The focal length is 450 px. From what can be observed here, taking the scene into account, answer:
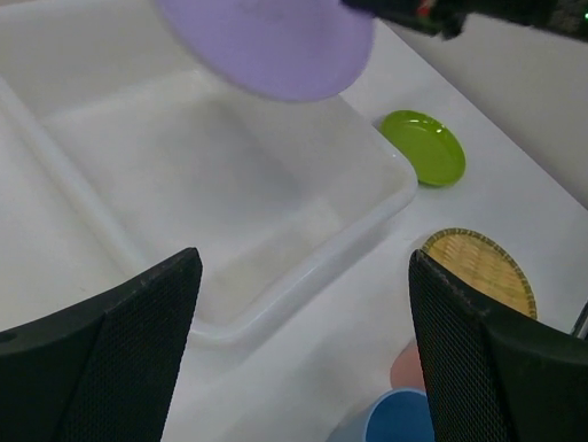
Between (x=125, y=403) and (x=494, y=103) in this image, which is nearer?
(x=125, y=403)

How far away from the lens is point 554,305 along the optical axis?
624 mm

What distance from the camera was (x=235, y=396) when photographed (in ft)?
1.431

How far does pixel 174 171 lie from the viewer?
1.795ft

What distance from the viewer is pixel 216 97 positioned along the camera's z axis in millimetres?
632

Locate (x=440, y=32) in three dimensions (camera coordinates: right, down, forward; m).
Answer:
(0.121, -0.155, 0.359)

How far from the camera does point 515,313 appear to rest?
0.301 feet

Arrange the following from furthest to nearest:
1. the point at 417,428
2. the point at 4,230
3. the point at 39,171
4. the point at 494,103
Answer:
the point at 494,103
the point at 39,171
the point at 4,230
the point at 417,428

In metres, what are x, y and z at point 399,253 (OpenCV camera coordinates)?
(0.139, 0.042, 0.588)

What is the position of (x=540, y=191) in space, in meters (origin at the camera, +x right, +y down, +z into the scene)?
(0.428, -0.052, 0.754)

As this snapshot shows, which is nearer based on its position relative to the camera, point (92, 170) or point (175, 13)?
point (175, 13)

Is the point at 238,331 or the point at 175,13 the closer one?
the point at 175,13

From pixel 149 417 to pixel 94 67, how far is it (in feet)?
1.718

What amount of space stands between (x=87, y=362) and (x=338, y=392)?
422mm

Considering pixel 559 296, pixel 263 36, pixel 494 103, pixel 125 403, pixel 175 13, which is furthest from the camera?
pixel 494 103

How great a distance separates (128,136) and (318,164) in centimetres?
23.4

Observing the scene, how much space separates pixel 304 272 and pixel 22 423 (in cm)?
32.0

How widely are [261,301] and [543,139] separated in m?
0.681

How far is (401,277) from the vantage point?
1.867 ft

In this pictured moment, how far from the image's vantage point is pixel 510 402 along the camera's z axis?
0.069 meters

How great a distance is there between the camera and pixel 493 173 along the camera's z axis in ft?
2.423

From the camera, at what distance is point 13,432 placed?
0.066 m

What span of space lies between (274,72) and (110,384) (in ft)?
0.909
